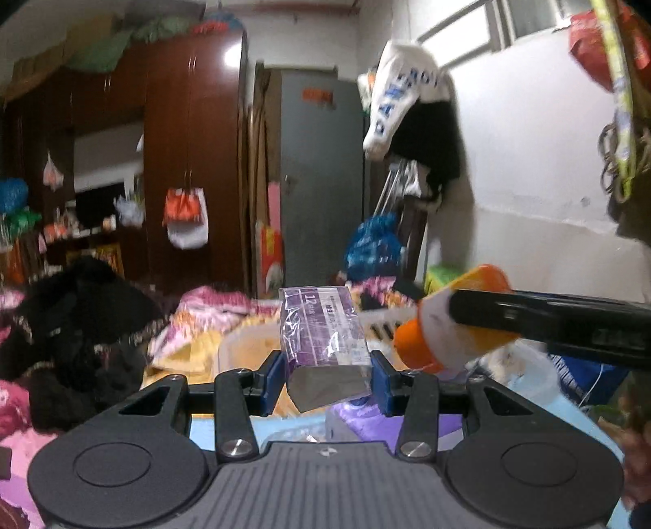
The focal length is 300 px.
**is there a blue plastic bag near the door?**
yes, just right of it

**Estimate the true distance between the brown wardrobe at 191,155 and the grey door at 321,179. (in m) Roughly is fine.**
1.1 metres.

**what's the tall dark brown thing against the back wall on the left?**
a wooden wardrobe

**Could you work out the distance between the spot at pixel 317,156 and the spot at pixel 455,53 in m? Roughly is fine.**
1.6 metres.

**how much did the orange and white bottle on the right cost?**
Can't tell its price from the photo.

